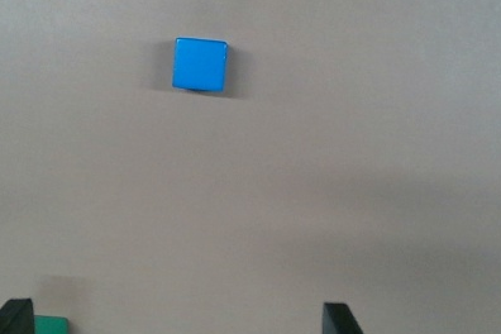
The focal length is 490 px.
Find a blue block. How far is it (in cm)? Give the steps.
Pixel: (200, 58)
Edge pixels: (175, 63), (225, 66)
Size in pixels = √((225 - 175)² + (66 - 63)²) = 50 px
Real size ≈ 5.0 cm
Depth = focal length · real size / size in pixels = 490 · 5.0 / 50 = 49.0 cm
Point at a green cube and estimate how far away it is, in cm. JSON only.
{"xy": [51, 329], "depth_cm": 55.6}
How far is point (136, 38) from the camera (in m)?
0.527
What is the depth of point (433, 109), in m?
0.529
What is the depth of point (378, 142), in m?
0.537
